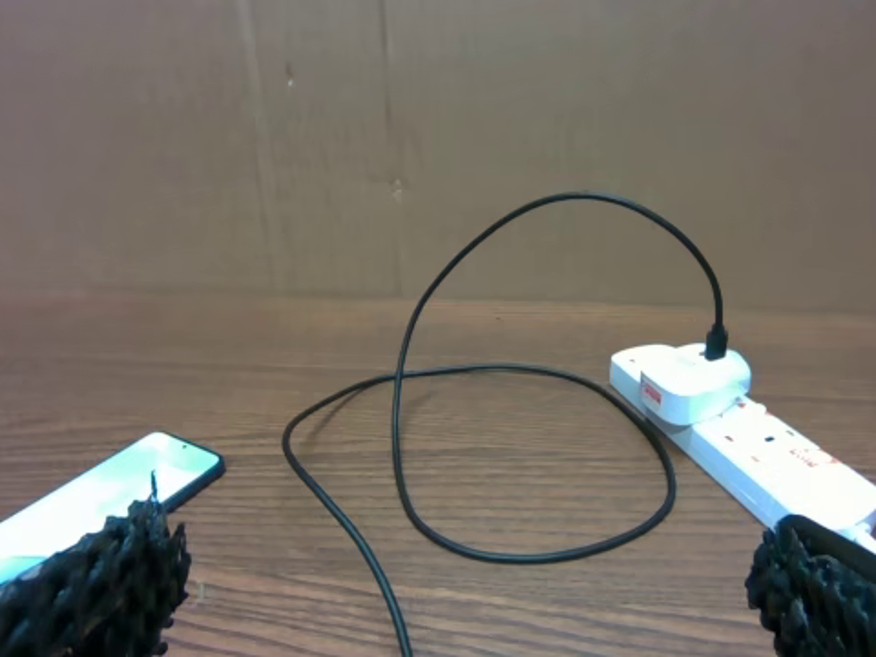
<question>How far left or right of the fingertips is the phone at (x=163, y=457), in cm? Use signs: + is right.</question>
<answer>-21.6</answer>
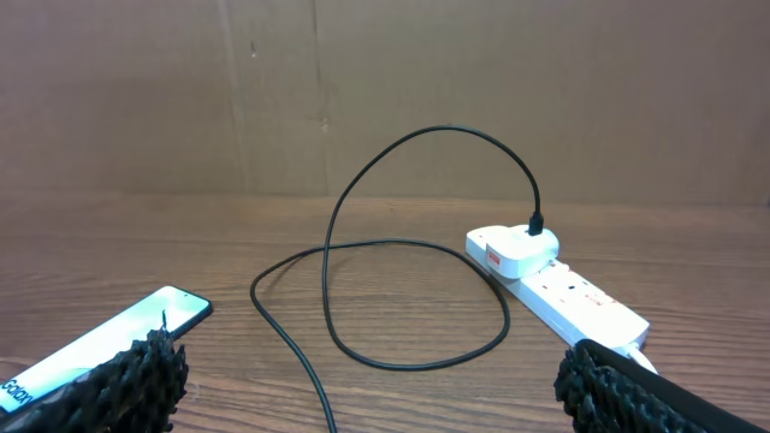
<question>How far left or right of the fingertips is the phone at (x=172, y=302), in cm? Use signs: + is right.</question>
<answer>-21.5</answer>
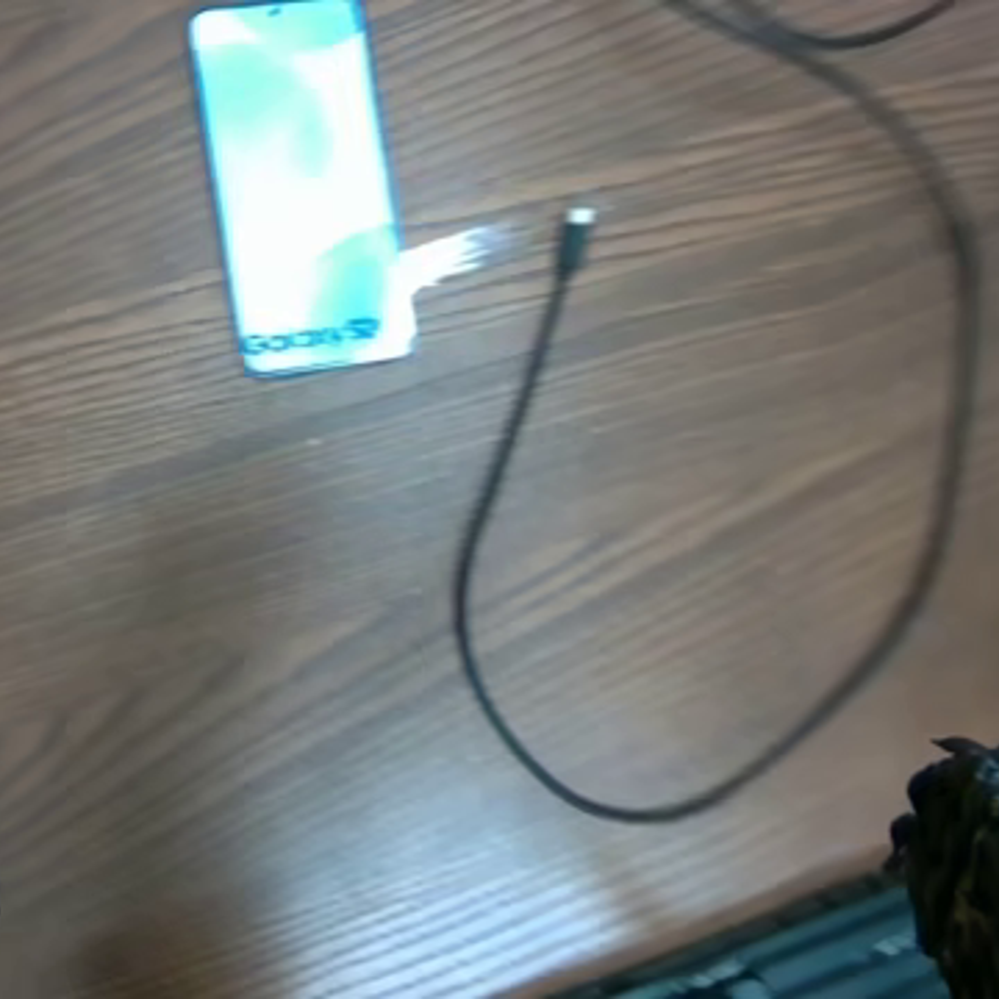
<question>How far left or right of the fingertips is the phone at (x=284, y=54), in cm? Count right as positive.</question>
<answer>-6.0</answer>
